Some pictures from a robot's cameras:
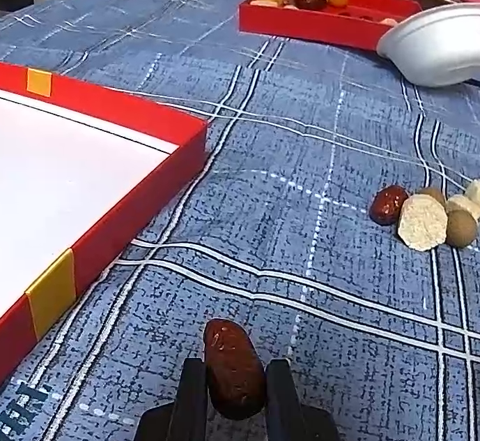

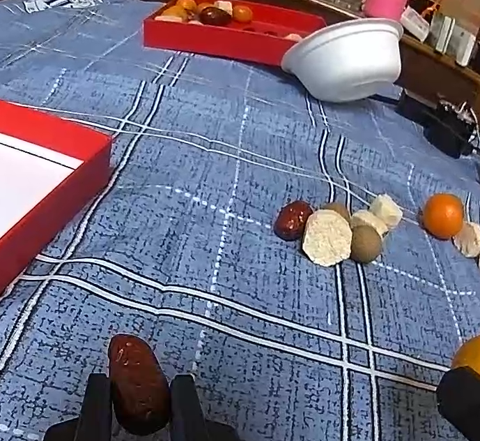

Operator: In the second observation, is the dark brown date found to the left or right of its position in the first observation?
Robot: left
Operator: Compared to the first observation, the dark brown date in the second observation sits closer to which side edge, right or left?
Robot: left
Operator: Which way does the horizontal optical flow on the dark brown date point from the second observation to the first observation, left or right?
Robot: right
